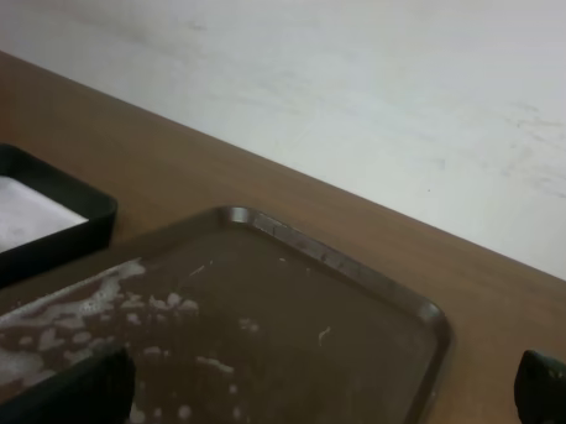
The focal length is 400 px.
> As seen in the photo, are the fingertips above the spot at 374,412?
Yes.
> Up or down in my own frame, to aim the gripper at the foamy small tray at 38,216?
Down.
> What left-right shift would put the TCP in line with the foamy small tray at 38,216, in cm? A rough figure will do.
Left: 28 centimetres.
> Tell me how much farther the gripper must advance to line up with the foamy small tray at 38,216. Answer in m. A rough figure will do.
0.29 metres.
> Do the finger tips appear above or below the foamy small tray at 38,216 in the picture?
Below.
